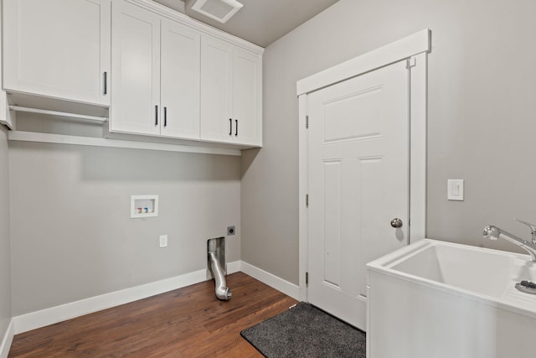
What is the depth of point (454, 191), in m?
1.492
